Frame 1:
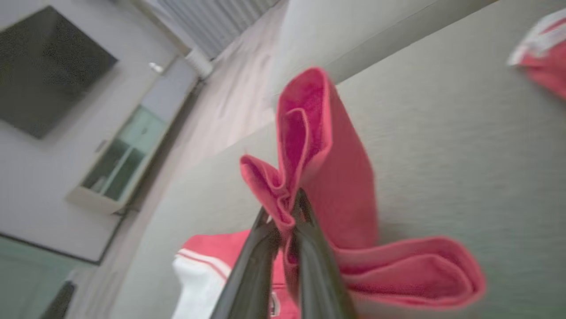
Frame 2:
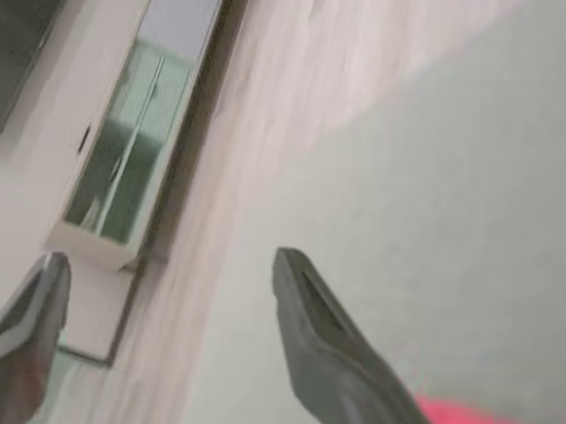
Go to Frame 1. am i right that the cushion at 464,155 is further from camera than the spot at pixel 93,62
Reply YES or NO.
NO.
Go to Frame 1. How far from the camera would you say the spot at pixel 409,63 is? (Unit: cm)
28.9
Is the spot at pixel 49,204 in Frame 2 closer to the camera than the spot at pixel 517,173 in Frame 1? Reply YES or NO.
NO.
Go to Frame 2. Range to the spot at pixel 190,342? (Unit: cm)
155.5
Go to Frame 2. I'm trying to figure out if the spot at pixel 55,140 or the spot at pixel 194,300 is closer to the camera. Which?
spot at pixel 194,300
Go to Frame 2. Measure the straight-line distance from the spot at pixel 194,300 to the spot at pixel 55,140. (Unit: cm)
119.1
